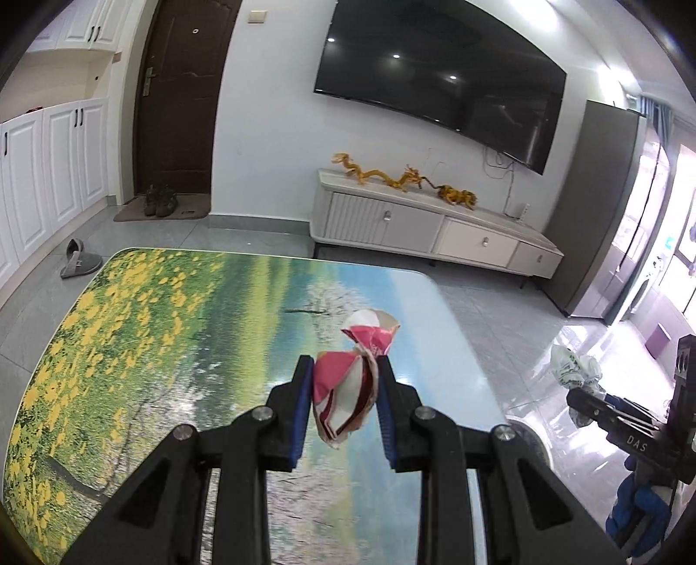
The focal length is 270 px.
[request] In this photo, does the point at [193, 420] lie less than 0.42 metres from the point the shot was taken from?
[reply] Yes.
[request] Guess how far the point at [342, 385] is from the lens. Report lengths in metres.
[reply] Approx. 0.100 metres.
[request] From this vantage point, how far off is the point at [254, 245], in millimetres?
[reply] Approx. 1356 millimetres.
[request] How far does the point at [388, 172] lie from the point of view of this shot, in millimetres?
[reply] Approx. 1363 millimetres.
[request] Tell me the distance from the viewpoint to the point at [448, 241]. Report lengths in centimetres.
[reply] Approx. 135.7 centimetres.
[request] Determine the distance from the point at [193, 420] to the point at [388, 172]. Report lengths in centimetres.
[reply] Approx. 145.9 centimetres.
